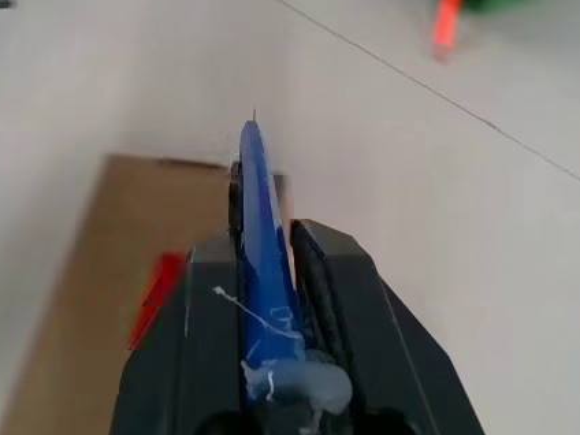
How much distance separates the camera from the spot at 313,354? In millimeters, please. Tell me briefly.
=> Estimated at 67 mm.
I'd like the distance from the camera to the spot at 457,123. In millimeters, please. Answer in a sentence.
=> It's 329 mm away.
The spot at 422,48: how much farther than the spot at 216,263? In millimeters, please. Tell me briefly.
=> By about 283 mm.
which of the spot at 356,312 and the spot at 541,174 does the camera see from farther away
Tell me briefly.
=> The spot at 541,174.
